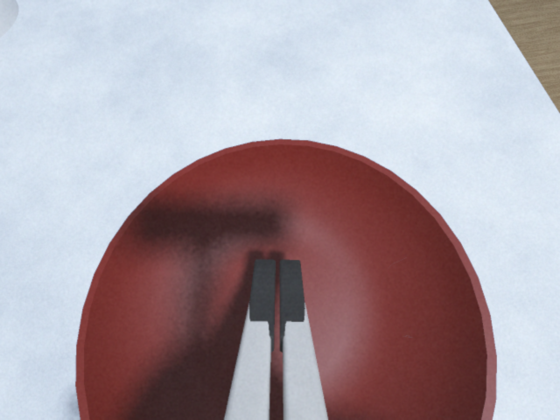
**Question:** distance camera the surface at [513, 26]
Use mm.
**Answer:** 1059 millimetres.

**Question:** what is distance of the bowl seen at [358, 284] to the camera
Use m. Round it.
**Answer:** 0.13 metres.

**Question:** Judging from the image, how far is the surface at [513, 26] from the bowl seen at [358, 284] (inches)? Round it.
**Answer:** 58 inches.

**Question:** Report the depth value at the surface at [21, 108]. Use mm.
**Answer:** 184 millimetres.

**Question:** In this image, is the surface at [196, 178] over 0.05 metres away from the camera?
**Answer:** Yes.

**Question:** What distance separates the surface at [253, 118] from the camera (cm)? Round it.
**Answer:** 17 centimetres.

